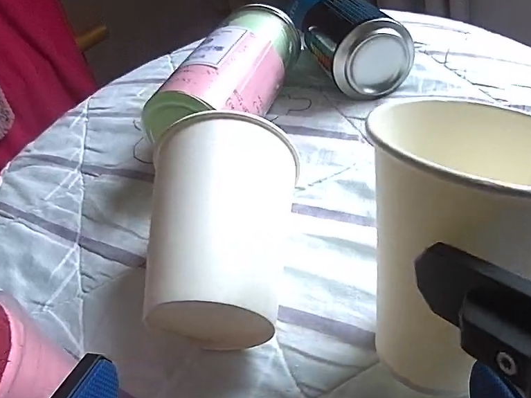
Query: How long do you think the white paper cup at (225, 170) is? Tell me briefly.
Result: 10.4 cm.
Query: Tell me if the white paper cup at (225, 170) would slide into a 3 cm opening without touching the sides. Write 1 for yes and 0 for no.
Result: 0
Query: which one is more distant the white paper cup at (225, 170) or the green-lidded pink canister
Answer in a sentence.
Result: The green-lidded pink canister is deeper.
